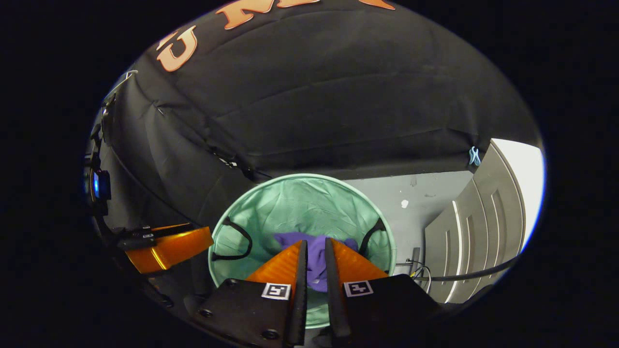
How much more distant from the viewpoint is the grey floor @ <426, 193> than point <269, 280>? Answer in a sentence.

The offset in depth of the grey floor @ <426, 193> relative to point <269, 280> is 0.607 m.

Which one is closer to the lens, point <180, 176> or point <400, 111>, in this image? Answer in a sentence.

Of point <400, 111> and point <180, 176>, the one nearer the lens is point <400, 111>.

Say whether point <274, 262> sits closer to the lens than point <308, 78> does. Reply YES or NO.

YES

